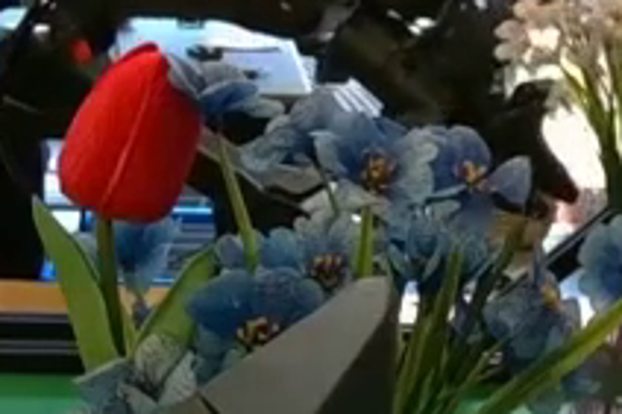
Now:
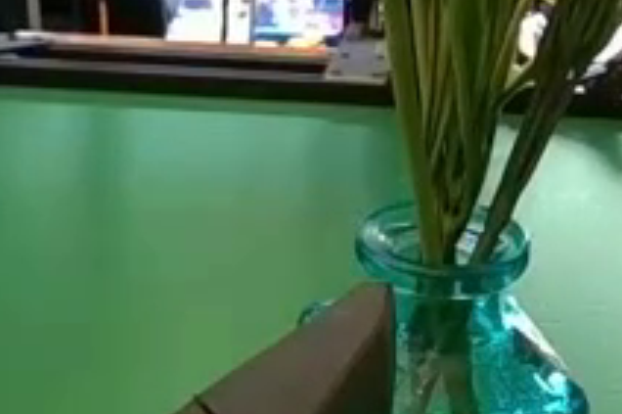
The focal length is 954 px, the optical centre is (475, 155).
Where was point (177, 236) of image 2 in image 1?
out of view
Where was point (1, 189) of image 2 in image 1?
out of view
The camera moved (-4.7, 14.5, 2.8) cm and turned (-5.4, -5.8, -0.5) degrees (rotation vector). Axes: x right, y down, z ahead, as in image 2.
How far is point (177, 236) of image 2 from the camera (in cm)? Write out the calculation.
Match in image 1: out of view, so can't triangulate
Depth ≈ 52.8 cm
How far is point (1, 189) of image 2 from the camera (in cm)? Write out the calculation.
Match in image 1: out of view, so can't triangulate
Depth ≈ 56.6 cm
